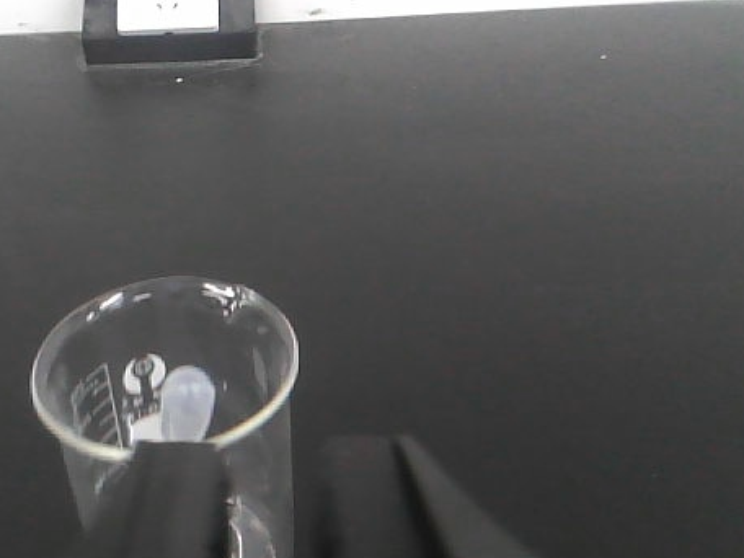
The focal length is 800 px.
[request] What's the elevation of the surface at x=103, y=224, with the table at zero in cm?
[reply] Roughly 0.0 cm.
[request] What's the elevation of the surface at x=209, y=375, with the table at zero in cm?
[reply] Roughly 6.2 cm.
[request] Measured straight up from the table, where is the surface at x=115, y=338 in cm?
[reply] Roughly 7.9 cm.
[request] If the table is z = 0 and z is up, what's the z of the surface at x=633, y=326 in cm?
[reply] Roughly 0.0 cm.
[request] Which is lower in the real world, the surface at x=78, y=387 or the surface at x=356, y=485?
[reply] The surface at x=78, y=387.
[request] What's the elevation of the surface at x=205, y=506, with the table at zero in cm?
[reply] Roughly 16.7 cm.
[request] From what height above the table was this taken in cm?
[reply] Roughly 24.1 cm.
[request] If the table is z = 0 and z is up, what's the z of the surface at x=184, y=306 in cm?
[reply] Roughly 8.5 cm.
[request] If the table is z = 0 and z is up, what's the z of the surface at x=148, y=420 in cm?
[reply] Roughly 4.3 cm.
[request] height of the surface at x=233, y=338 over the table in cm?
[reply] Roughly 7.8 cm.
